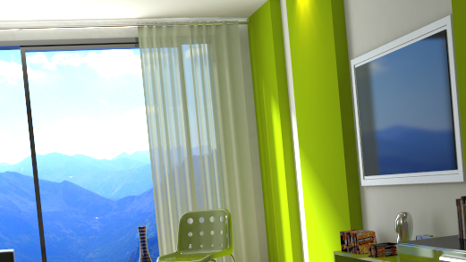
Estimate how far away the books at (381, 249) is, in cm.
528.3
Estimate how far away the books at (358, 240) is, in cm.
566.9
